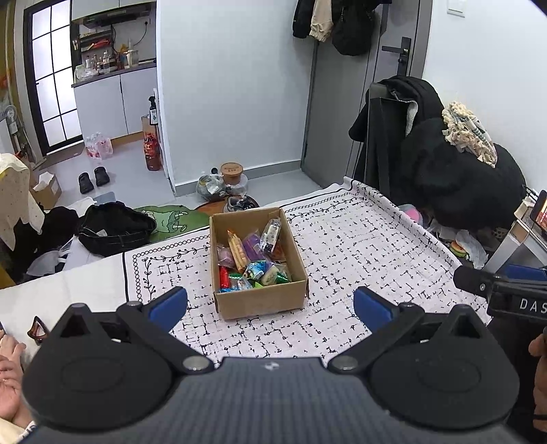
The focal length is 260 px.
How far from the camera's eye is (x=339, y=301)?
467mm

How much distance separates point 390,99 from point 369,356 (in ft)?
2.361

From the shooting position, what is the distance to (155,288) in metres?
0.470

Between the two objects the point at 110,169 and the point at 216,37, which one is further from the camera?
the point at 110,169

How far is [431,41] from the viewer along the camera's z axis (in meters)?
0.659

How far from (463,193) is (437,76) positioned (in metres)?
0.579

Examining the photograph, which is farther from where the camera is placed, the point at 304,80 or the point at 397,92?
the point at 304,80

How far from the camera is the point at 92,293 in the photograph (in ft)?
1.429

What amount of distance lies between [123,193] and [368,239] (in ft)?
5.054

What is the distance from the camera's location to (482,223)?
513 mm

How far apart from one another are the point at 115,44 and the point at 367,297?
3035 millimetres

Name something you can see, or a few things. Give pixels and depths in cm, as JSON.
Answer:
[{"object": "patterned cloth", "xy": [359, 246], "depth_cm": 57.3}, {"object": "brown cardboard box", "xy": [262, 301], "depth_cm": 40.5}, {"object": "lidded tub", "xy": [231, 172], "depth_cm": 142.5}]

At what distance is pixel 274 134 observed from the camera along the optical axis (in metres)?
1.564

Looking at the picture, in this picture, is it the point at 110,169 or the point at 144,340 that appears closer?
the point at 144,340

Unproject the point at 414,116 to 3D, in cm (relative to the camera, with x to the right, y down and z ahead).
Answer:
(43.0, -33.5, 62.5)

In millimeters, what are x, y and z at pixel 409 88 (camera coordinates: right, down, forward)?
(426, -429, 614)

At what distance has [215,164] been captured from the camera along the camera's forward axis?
1518 mm

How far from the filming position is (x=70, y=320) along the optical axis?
0.066 meters
